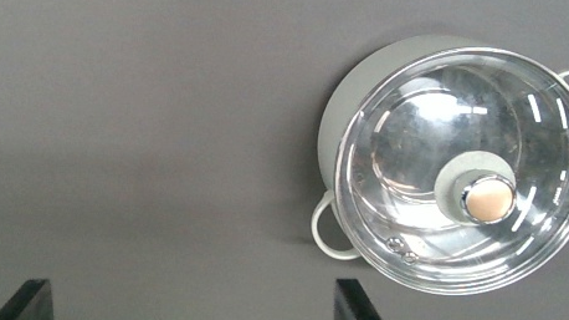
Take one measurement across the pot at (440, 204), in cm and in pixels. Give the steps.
True size: about 23.8 cm
Opposite edges: (424, 291), (484, 45)
Size in pixels = sqrt((484 - 424)^2 + (291 - 45)^2) = 253 px
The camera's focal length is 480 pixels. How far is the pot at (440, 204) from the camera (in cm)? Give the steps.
Depth = focal length * true size / size in pixels = 480 * 23.8 / 253 = 45.2 cm
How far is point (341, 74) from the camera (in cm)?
56.8
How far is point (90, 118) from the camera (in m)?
0.60
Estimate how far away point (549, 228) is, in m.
0.46
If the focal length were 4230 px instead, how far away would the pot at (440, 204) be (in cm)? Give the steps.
Depth = focal length * true size / size in pixels = 4230 * 23.8 / 253 = 397.9 cm
